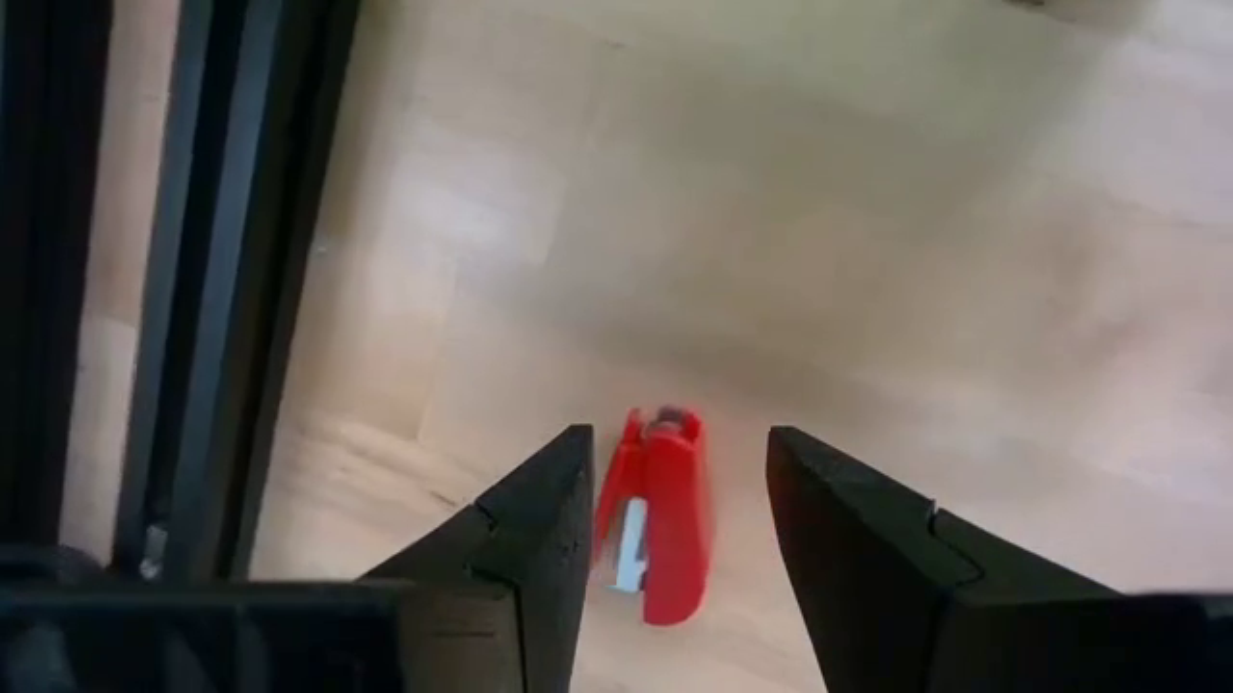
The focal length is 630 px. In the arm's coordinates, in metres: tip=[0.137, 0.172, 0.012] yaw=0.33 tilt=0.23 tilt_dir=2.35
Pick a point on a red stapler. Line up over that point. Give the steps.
Red stapler: pixel (655, 511)
Spot straight below the gripper: (679, 448)
Gap right in the picture ≈ -0.005 m
Gap up in the picture ≈ -0.013 m
Picture right, in the arm's axes = (cos(yaw), sin(yaw)) = (cos(0.33), sin(0.33)) = (0.946, 0.324)
Picture up, in the arm's axes = (-sin(yaw), cos(yaw)) = (-0.324, 0.946)
Move = gap right × picture right + gap up × picture up = -0.005 × (0.946, 0.324) + (-0.013) × (-0.324, 0.946) = (-0.001, -0.014) m
Target = tip + move = (0.137, 0.172) + (-0.001, -0.014) = (0.136, 0.158) m
Distance to move = √((-0.001)² + (-0.014)²) = 0.014 m
Already lined up (within 0.02 m)? 0.014 < 0.02, so yes
